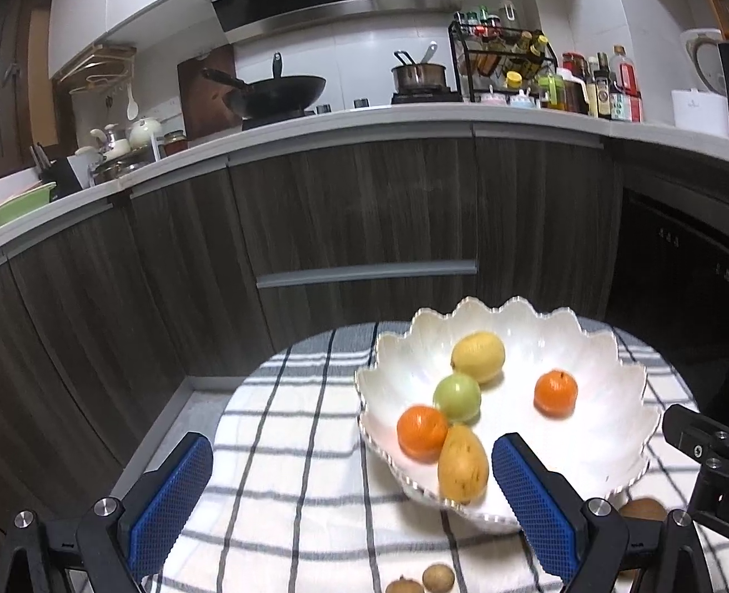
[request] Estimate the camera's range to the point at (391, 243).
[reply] Around 83.4 centimeters.
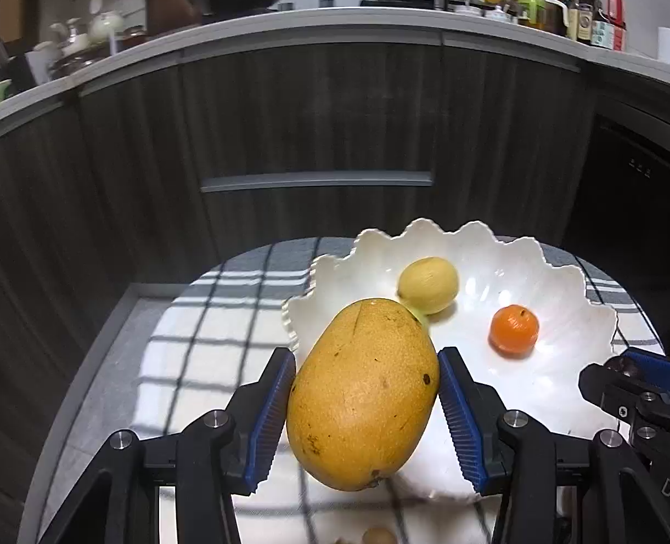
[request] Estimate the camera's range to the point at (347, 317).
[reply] Around 12.3 centimeters.
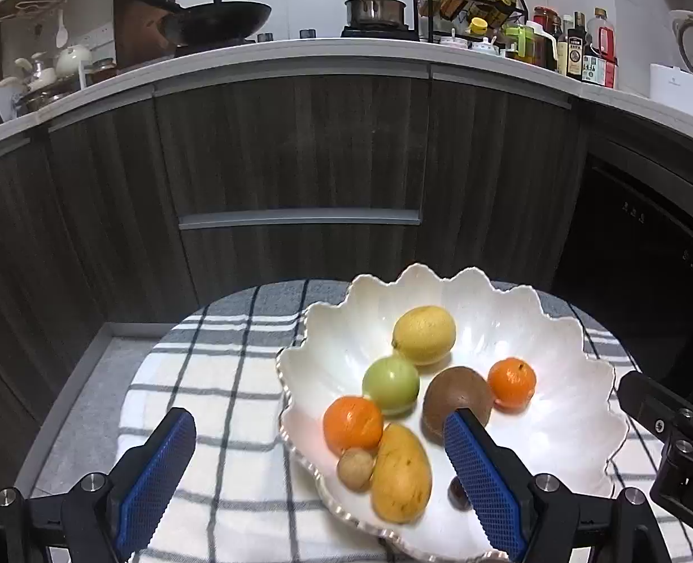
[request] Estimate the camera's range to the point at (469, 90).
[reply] Around 62.4 centimeters.
